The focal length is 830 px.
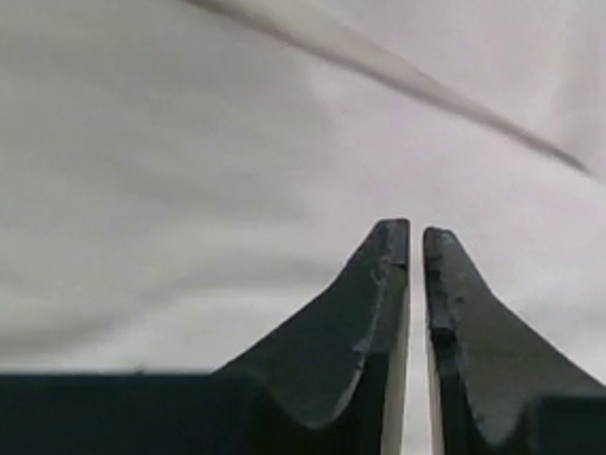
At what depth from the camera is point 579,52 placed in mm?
205

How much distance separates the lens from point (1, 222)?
0.187 m

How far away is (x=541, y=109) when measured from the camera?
0.688 feet

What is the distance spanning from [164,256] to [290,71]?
0.052 meters

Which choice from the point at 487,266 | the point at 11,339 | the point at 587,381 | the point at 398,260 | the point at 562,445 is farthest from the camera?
the point at 487,266

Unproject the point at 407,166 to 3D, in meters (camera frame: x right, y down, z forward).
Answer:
(0.026, -0.015, 0.206)

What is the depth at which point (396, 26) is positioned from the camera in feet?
0.622

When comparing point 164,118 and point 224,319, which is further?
point 224,319

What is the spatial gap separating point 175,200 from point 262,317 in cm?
4.0

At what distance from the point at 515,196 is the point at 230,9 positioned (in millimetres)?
92

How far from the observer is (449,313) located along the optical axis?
0.331 feet

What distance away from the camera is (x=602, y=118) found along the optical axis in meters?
0.216

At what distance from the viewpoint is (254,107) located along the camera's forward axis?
0.622ft

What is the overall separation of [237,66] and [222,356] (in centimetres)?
7.4

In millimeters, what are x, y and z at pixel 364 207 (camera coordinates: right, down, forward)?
(16, -5, 208)

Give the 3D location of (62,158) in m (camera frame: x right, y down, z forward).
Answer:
(-0.050, -0.015, 0.184)

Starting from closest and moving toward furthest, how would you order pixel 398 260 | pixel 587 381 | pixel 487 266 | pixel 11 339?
pixel 587 381, pixel 398 260, pixel 11 339, pixel 487 266

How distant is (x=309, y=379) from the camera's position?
82 millimetres

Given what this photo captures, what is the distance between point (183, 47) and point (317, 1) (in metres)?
0.031

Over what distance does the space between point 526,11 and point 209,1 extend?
0.077 metres

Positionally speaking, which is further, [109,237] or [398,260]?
[109,237]

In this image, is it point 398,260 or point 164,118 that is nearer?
point 398,260

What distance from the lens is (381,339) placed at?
95mm
